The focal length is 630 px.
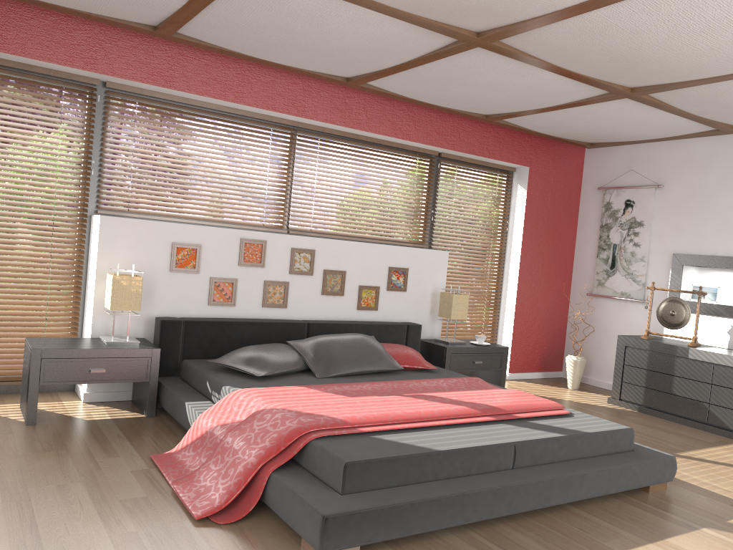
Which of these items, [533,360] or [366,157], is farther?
[533,360]

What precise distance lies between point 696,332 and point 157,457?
434 cm

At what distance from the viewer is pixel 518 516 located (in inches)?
113

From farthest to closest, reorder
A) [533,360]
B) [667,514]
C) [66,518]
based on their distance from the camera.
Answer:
[533,360] > [667,514] > [66,518]

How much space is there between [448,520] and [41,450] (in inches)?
79.9

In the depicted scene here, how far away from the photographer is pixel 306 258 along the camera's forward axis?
191 inches

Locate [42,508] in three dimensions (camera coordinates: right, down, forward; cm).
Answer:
(-127, 92, 250)

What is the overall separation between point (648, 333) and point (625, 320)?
2.12 feet

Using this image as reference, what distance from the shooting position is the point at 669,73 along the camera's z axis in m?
3.75

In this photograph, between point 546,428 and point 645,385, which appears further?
point 645,385

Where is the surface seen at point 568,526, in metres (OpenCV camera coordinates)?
(0.89, 1.11, 2.81)

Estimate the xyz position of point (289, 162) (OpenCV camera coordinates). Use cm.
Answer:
(-61, -89, 507)

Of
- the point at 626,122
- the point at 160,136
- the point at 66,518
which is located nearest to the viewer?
the point at 66,518

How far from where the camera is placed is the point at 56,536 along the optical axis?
2.28m

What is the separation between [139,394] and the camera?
159 inches

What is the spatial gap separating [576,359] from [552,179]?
5.96 feet

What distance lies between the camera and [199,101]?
4.57 meters

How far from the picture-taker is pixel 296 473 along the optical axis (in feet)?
8.58

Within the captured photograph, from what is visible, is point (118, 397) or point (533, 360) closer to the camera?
point (118, 397)

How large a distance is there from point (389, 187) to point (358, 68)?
142 cm

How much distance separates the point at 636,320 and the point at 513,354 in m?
1.19

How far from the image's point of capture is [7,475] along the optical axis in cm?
279

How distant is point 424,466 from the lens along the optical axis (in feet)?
8.69
